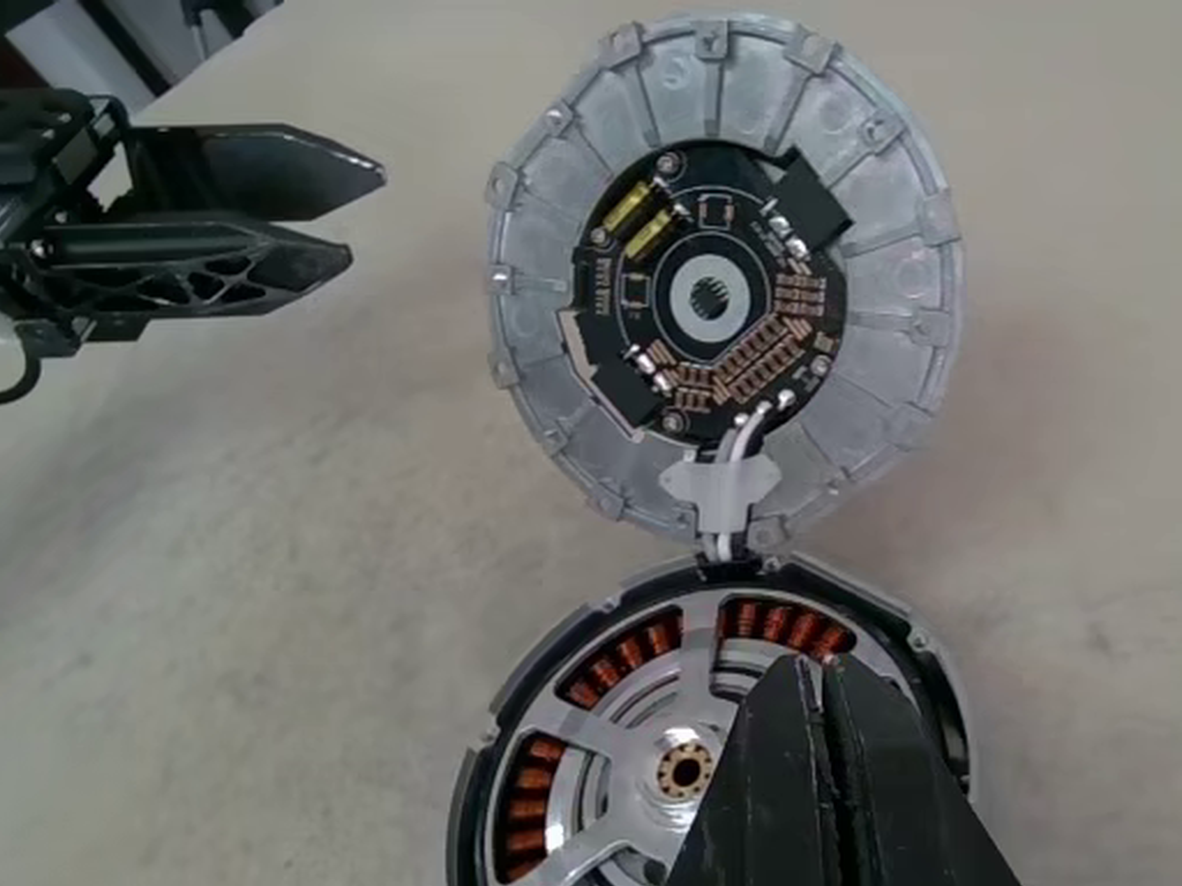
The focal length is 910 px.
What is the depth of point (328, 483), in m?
0.28
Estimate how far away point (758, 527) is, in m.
0.16
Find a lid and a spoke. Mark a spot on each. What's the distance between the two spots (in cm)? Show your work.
Lid: pixel (730, 252), depth ≈ 14.9 cm
Spoke: pixel (585, 852), depth ≈ 13.4 cm
Offset across the image ≈ 9.6 cm
Depth offset = 14.9 − 13.4 = 1.5 cm
Distance = √(offset across the image² + depth offset²) = √(9.6² + 1.5²) = 9.7 cm
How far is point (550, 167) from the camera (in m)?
0.15
